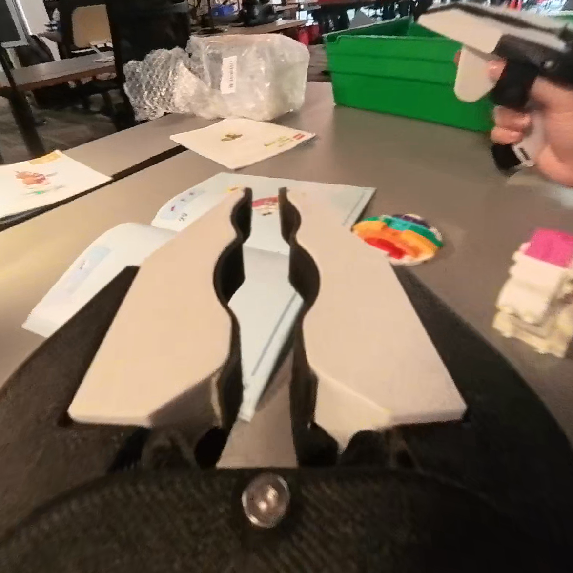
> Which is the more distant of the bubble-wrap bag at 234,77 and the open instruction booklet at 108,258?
the bubble-wrap bag
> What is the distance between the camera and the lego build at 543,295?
166 mm
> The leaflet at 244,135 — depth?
512 mm
